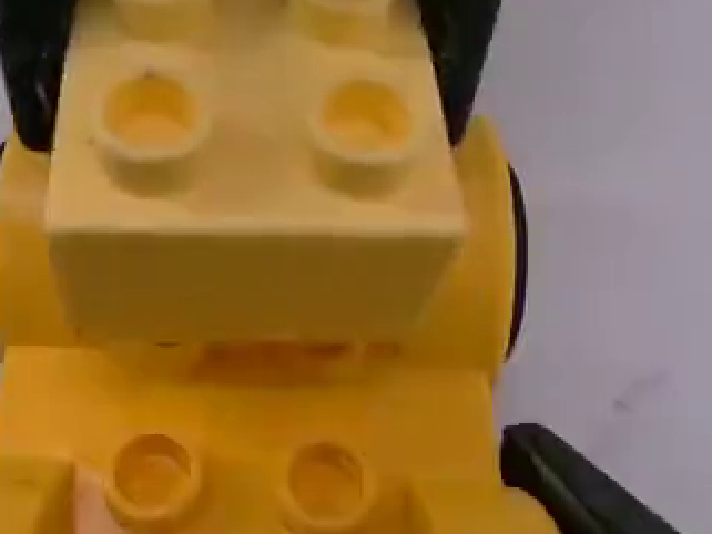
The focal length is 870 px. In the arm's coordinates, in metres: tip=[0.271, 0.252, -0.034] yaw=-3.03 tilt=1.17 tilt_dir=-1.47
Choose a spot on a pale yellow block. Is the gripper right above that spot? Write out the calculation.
Pale yellow block: at (258, 275)
Where the gripper would land: (235, 479)
Error right in the picture: about 0.001 m
Error up in the picture: about 0.003 m
Picture right, in the arm's axes = (cos(yaw), sin(yaw)) = (cos(-3.03), sin(-3.03)) = (-0.994, -0.111)
Picture up, in the arm's axes = (-sin(yaw), cos(yaw)) = (0.111, -0.994)
Move = error right * picture right + error up * picture up = 0.001 * (-0.994, -0.111) + 0.003 * (0.111, -0.994) = (-0.001, -0.003) m
New position = tip + move = (0.271, 0.252) + (-0.001, -0.003) = (0.270, 0.249) m
Distance to move = sqrt((-0.001)^2 + (-0.003)^2) = 0.003 m
Lined up (within 0.02 m)? 0.003 < 0.02, so yes
